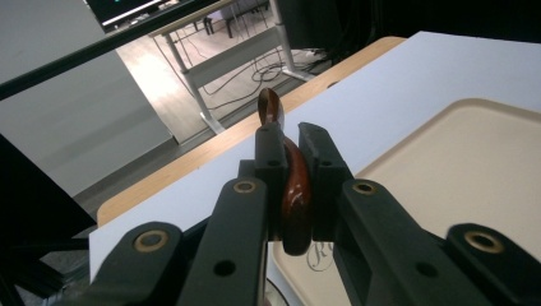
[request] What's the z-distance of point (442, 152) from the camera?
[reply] 14.2 inches
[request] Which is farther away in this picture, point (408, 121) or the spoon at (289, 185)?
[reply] point (408, 121)
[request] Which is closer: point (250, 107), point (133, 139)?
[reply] point (133, 139)
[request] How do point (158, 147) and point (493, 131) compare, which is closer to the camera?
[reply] point (493, 131)
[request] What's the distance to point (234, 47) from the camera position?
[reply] 78.4 inches
